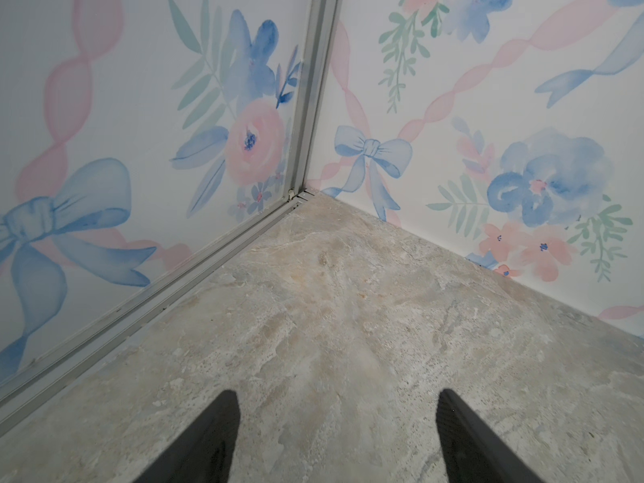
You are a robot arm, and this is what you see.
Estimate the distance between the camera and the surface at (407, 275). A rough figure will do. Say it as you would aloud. thirty-eight centimetres
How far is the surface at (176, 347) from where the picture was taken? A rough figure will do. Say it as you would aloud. twenty-three centimetres
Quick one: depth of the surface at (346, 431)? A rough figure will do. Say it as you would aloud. twenty-one centimetres
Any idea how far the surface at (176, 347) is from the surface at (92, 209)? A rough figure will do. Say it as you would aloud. thirteen centimetres
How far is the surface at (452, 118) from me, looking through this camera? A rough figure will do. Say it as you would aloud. forty-two centimetres
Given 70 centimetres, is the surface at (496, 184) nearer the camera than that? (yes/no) yes
